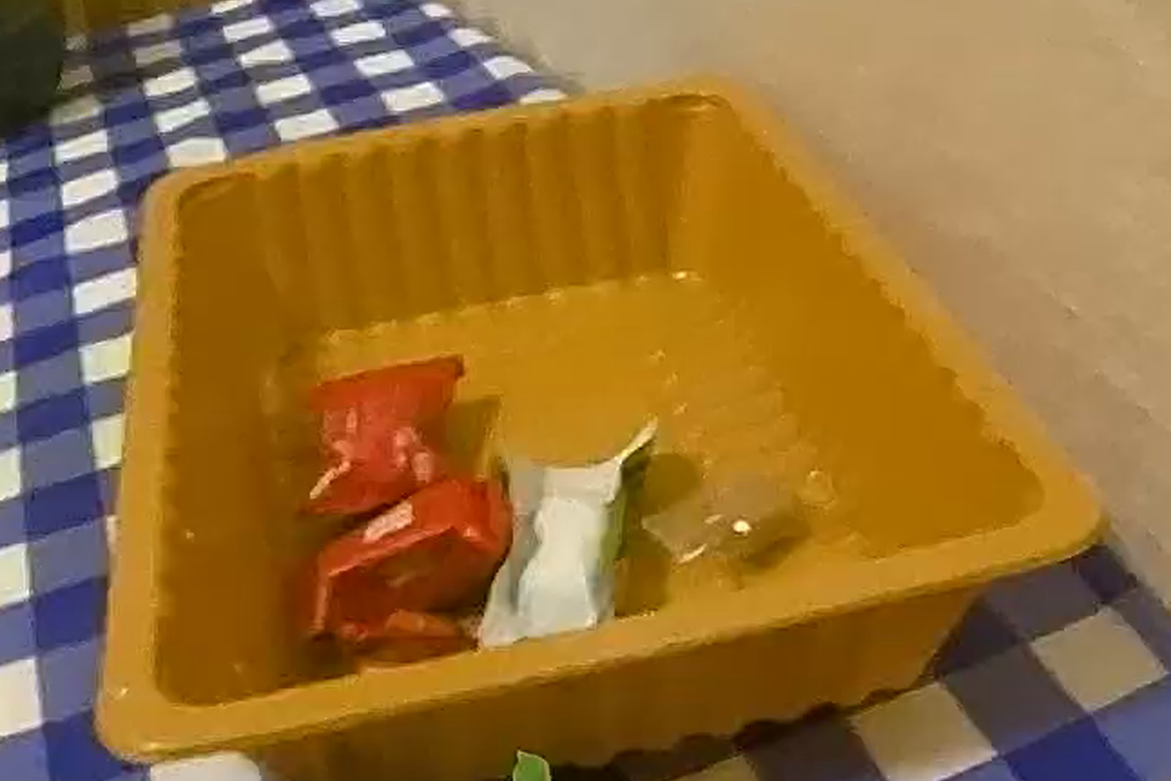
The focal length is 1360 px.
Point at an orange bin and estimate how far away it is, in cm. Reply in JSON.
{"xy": [626, 260], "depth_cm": 48.3}
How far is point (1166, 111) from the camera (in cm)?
28.0
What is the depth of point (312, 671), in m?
0.355
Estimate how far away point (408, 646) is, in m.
0.331
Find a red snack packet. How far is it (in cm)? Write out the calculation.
Position in the image: (425, 553)
Edges: (309, 612), (510, 511)
Span in pixels = √((510 − 309)² + (612 − 511)²) = 225 px
Actual span ≈ 5.8 cm
Distance from the camera = focal length × actual span ÷ span in pixels = 1360 × 5.8 ÷ 225 = 35.1 cm
